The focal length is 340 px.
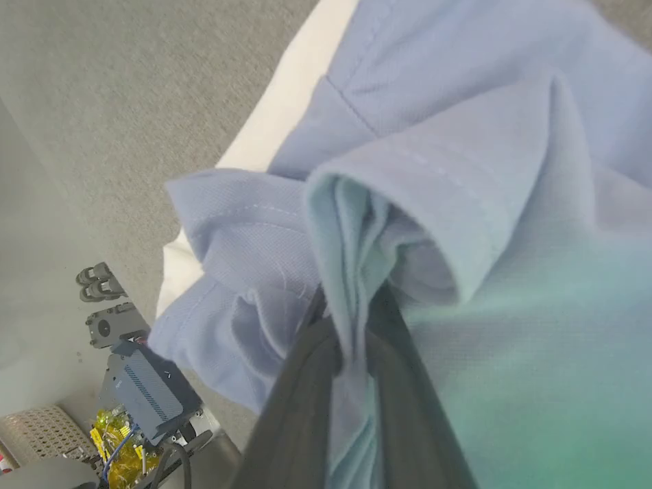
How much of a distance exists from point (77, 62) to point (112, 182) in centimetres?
7.0

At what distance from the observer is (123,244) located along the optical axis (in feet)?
0.611

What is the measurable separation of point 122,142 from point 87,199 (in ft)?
0.158

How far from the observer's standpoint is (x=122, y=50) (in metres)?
0.164

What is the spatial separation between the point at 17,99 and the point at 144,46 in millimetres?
130

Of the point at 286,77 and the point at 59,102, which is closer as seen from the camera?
the point at 286,77

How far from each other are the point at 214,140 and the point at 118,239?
89mm

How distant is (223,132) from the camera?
0.142m

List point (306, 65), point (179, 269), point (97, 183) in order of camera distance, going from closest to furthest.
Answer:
point (306, 65) → point (179, 269) → point (97, 183)

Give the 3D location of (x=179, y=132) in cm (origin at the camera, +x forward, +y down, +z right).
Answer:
(15.3, -5.0, -6.5)

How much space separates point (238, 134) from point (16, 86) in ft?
0.624

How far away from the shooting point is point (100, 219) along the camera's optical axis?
19.4cm

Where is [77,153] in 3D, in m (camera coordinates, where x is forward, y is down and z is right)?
(0.192, -0.051, -0.139)

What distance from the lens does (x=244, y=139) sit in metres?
0.138

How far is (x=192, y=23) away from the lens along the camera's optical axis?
14.2 cm

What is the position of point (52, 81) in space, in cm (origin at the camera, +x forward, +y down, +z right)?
(19.6, -9.4, -15.9)

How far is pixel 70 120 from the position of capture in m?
0.191

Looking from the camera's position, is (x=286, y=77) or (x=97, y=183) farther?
(x=97, y=183)

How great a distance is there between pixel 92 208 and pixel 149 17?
10.6 cm

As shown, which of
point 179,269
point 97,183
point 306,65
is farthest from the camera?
point 97,183

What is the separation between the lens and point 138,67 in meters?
0.159

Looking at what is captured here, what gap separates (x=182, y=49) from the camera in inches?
5.75

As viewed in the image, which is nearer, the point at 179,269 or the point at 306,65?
the point at 306,65
